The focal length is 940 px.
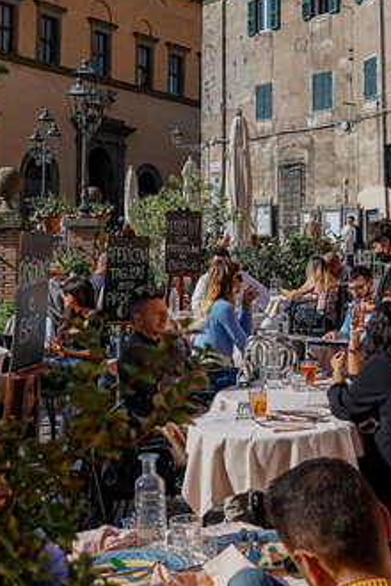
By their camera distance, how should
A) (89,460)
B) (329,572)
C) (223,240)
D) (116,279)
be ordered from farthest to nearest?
1. (223,240)
2. (116,279)
3. (329,572)
4. (89,460)

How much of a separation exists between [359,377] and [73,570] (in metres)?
3.95

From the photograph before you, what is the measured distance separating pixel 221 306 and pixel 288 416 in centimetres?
250

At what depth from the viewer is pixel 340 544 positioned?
85.3 inches

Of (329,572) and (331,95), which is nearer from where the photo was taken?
(329,572)

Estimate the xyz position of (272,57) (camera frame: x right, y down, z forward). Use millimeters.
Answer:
(2873, -8726, 34095)

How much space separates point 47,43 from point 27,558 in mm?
31510

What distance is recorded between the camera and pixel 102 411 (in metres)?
1.44

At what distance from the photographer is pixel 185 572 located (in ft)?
9.99

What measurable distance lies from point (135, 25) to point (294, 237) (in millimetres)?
20208

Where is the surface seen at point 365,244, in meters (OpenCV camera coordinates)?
(5.25, -1.53, 29.10)

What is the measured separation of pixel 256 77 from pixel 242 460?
31.0m

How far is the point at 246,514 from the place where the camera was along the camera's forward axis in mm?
5567

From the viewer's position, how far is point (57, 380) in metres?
1.69

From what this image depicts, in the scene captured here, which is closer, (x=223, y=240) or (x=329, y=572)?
(x=329, y=572)

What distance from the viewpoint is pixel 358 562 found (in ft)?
7.08

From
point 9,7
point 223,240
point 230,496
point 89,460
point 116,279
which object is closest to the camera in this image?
point 89,460

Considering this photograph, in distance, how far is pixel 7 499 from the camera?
1317mm

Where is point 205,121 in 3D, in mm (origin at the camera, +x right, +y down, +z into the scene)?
(380, -6690, 36197)

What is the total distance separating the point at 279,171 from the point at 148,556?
3145cm

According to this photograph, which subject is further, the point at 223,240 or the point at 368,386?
the point at 223,240

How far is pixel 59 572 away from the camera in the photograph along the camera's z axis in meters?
2.65

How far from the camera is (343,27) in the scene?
31926mm
